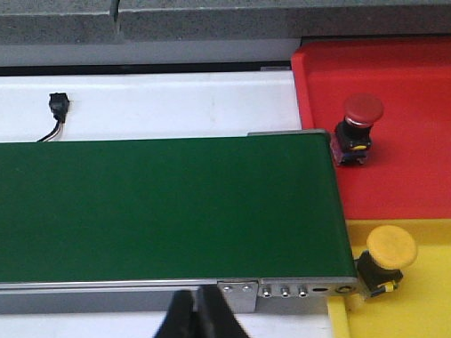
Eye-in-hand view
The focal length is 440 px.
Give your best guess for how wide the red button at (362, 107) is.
Around 0.035 m.

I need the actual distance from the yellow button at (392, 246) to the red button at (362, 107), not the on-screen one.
Around 0.150 m.

